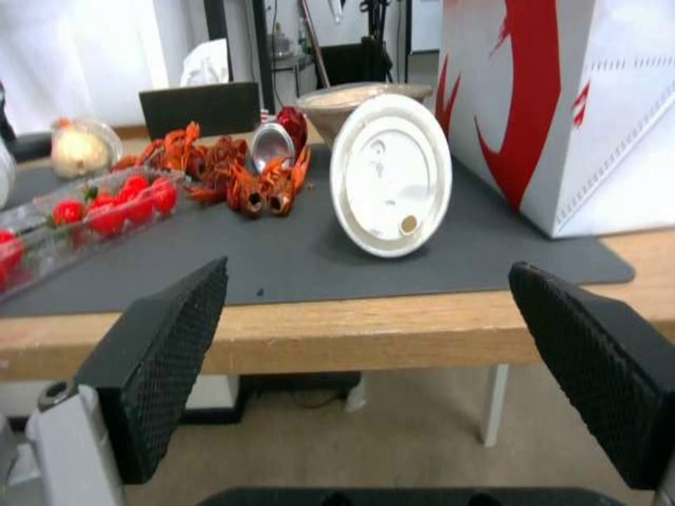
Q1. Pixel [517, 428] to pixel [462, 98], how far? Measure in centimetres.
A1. ~98.2 centimetres

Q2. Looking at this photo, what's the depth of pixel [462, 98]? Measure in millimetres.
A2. ~384 millimetres

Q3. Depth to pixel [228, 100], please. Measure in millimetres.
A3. ~710 millimetres

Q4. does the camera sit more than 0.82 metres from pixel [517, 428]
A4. yes

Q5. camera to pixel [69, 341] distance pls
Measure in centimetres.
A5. ~22.1 centimetres

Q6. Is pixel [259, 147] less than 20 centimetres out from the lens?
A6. no

